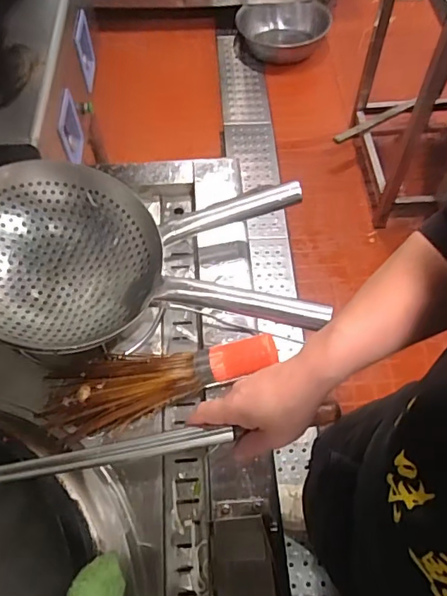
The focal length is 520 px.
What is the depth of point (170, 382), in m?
0.625
